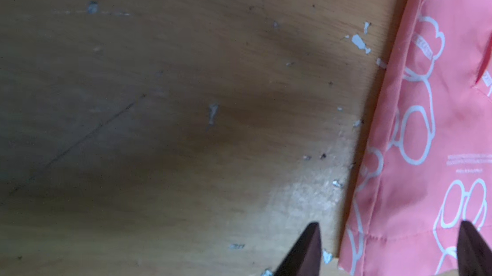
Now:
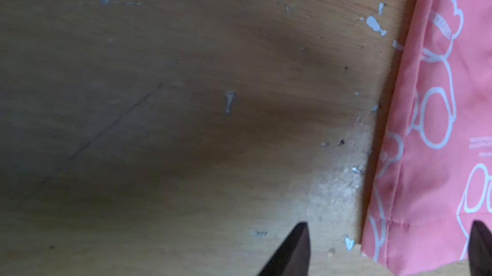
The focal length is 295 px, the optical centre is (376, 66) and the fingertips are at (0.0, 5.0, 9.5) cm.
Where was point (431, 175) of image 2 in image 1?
[409, 190]
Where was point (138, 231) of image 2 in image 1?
[112, 242]
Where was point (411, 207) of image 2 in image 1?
[388, 221]
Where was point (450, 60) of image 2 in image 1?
[431, 79]
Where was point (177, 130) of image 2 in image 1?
[158, 140]
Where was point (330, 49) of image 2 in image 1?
[316, 64]
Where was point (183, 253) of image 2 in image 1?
[156, 266]
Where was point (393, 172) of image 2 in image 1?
[372, 186]
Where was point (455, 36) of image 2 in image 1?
[436, 57]
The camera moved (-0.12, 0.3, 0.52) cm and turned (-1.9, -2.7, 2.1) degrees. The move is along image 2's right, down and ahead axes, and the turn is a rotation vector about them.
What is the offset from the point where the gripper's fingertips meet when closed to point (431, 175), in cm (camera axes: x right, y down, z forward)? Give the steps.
Match in image 1: (409, 190)
Lens distortion: small
With the camera's turn undone = (409, 190) rotated by (1.9, 2.7, -2.1) degrees = (427, 178)
Parallax in x = 427 - 431 = -4 px, too small to triangulate
Depth by eye ~ 14.5 cm
Right of the camera ~ 2.7 cm
Down from the camera ~ 5.0 cm
From the fingertips = (right, down, depth) - fingertips = (2.7, 5.0, 14.5) - (0.0, 5.0, 9.5) = (2.7, 0.0, 5.0) cm
Between the fingers? no
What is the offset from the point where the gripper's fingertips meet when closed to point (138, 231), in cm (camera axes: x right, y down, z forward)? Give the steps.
Match in image 1: (112, 242)
Lens distortion: small
With the camera's turn undone = (112, 242) rotated by (1.9, 2.7, -2.1) degrees = (147, 231)
Parallax in x = 147 - 138 = 9 px, too small to triangulate
Depth by eye ~ 11.3 cm
Right of the camera ~ -9.2 cm
Down from the camera ~ 5.9 cm
From the fingertips = (right, down, depth) - fingertips = (-9.2, 5.9, 11.3) - (0.0, 5.0, 9.5) = (-9.2, 0.9, 1.8) cm
Between the fingers? no
